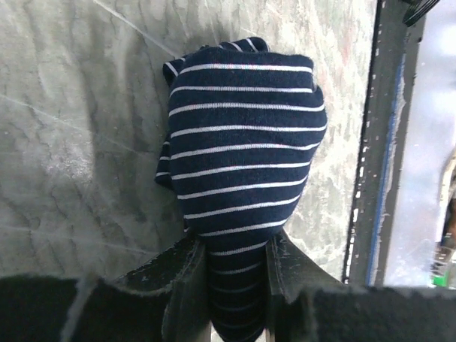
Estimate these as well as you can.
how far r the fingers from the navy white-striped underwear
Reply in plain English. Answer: About 64 millimetres straight-line.
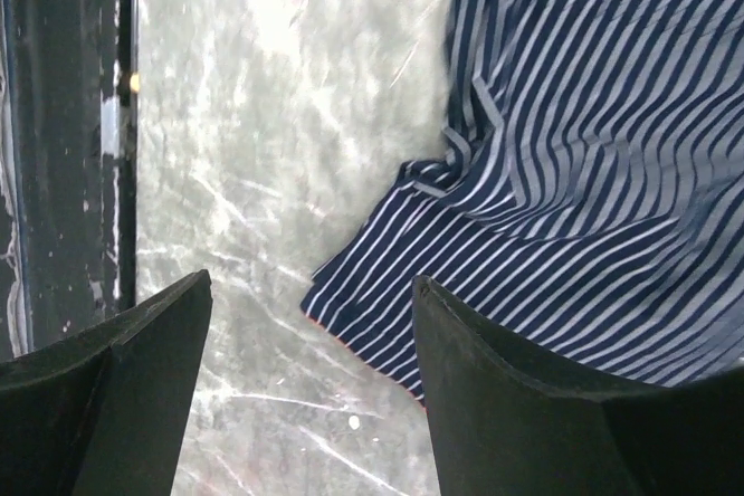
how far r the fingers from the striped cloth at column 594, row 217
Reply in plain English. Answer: About 129 millimetres straight-line.
